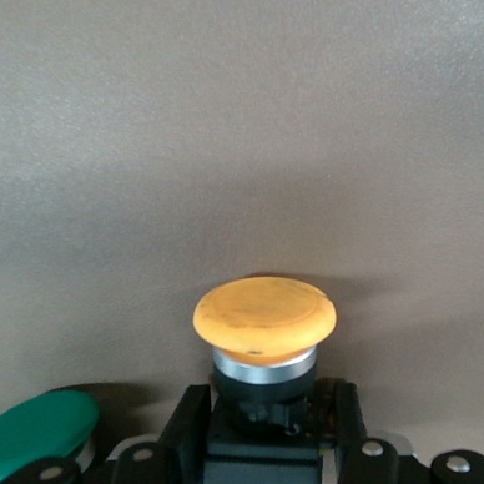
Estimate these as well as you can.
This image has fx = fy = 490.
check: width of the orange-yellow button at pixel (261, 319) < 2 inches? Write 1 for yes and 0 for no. 1
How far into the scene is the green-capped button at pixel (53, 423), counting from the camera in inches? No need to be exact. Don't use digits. six inches
